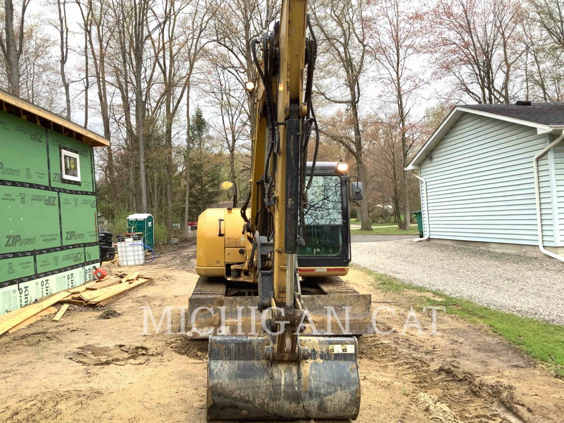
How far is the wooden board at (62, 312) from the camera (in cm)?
712.9
